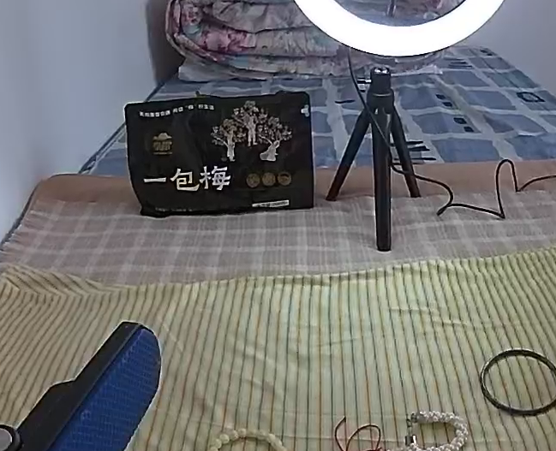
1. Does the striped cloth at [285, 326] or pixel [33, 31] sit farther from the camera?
Pixel [33, 31]
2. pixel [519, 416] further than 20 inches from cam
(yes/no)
No
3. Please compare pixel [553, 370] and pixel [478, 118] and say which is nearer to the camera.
Pixel [553, 370]
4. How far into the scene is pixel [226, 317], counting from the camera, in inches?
Approx. 19.6 inches
